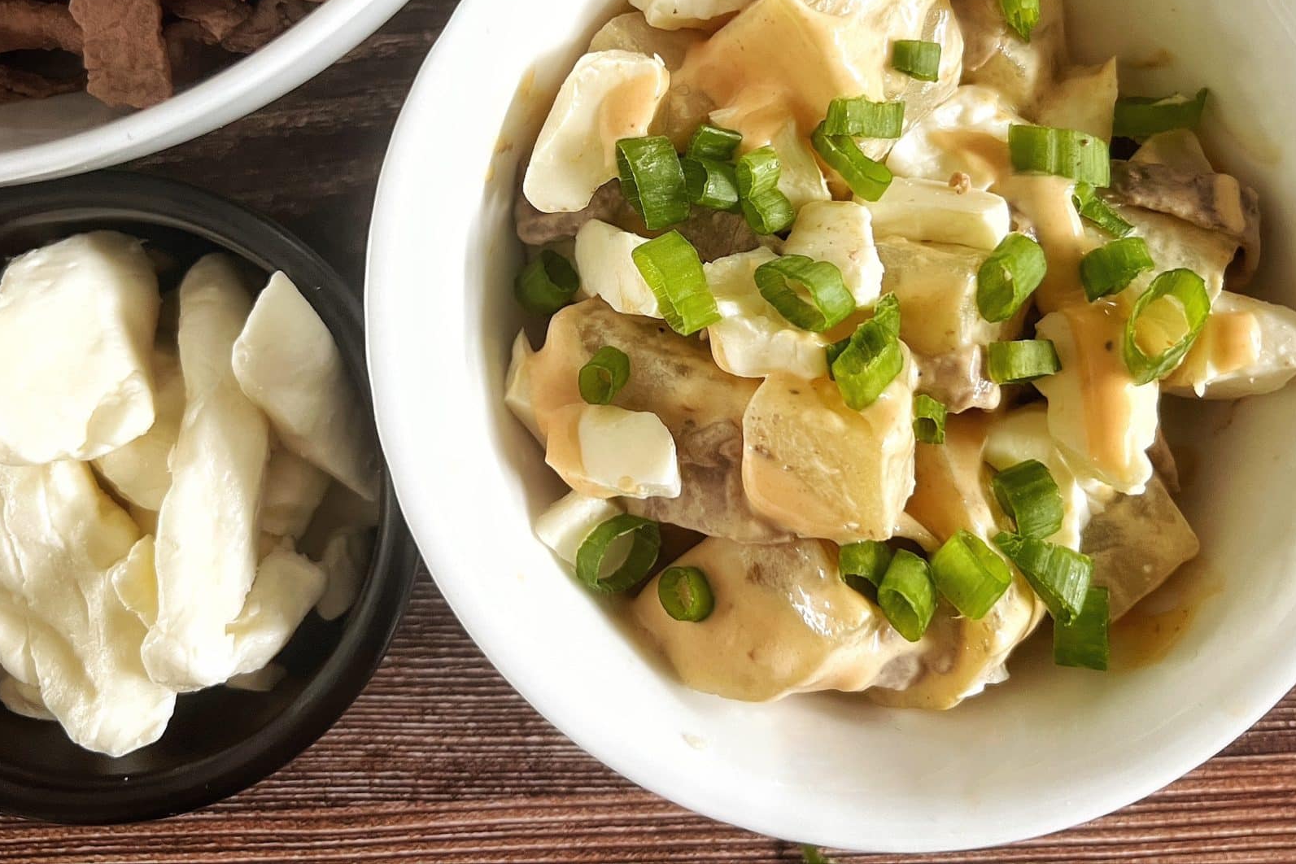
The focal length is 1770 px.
- i need the depth for the chopped green onion near [1185, 340]
Tell me briefly.
- It's about 23.4 cm away.
- If you stretched a string from the spot at [401, 415] straight to the potato salad near [872, 308], how long would it be? Tell me briefly.
- They're about 6.4 cm apart.
- what is distance of the potato salad near [872, 308] to the camera
Tell me briefly.
- Estimated at 23.2 cm.
- The spot at [652, 547] to the chopped green onion near [1185, 340], how far? Tell me briefly.
- I'd say 8.0 cm.
- Work out how far the spot at [216, 483] is from the spot at [558, 373]. Tell me briefly.
- Roughly 6.1 cm.
- Compute the depth of the spot at [652, 547] in camera coordinates. Tell me briefly.
- Maybe 25.5 cm.
- Is the spot at [558, 373] more than 40 cm from where the picture was taken?
- No.
